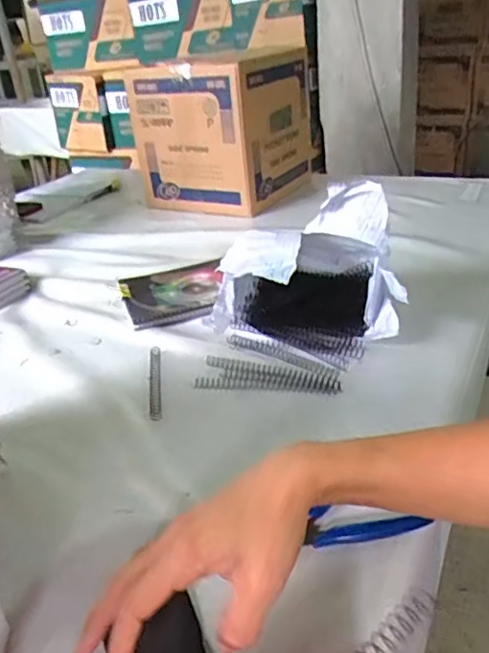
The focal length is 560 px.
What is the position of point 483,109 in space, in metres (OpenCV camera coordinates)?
(0.948, -0.857, 2.213)

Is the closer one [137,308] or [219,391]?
[219,391]

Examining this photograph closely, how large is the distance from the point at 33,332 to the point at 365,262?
1.512ft

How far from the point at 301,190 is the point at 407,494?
97.7 cm

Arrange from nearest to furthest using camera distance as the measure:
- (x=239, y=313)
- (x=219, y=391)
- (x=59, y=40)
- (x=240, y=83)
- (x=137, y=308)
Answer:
(x=219, y=391), (x=239, y=313), (x=137, y=308), (x=240, y=83), (x=59, y=40)

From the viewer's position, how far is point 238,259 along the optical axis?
0.65 metres

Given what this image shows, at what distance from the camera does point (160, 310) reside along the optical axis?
2.543 feet

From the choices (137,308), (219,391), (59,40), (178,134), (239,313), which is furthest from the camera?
(59,40)

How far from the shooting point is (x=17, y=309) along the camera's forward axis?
2.764ft

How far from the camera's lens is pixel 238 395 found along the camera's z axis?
0.61 meters

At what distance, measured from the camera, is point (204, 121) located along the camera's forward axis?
41.15 inches

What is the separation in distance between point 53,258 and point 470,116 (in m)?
1.91

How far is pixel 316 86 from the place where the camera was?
5.699ft

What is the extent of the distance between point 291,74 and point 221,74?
270mm

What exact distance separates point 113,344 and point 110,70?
1.58 metres

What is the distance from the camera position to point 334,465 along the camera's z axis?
317 millimetres

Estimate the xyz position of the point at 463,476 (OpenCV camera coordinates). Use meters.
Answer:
(0.124, 0.085, 0.317)

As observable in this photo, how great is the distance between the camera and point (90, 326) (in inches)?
30.62

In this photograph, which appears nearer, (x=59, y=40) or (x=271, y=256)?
(x=271, y=256)

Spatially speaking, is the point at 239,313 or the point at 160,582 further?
the point at 239,313

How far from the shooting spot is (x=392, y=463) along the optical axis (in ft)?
1.05

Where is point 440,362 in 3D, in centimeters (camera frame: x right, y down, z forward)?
(22.0, 4.0, 62.9)

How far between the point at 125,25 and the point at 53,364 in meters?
1.60
